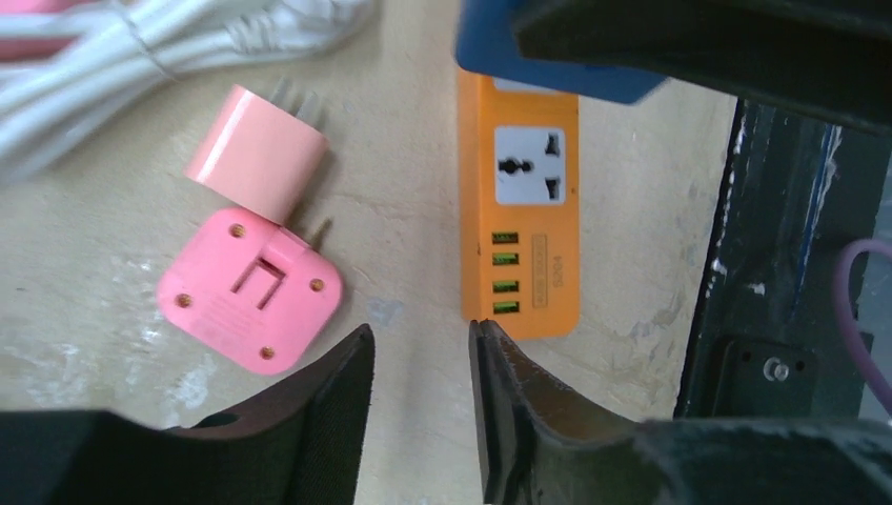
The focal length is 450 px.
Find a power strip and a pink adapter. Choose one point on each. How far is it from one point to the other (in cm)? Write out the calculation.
Power strip: pixel (519, 118), depth ≈ 19.9 cm
Pink adapter: pixel (249, 288), depth ≈ 19.1 cm
Difference in the image plane ≈ 13.8 cm
Depth difference = 19.9 − 19.1 = 0.8 cm
Total distance = √(difference in the image plane² + depth difference²) = √(13.8² + 0.8²) = 13.8 cm
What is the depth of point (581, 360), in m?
0.248
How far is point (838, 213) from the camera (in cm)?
27.6
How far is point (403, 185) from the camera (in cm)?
22.0
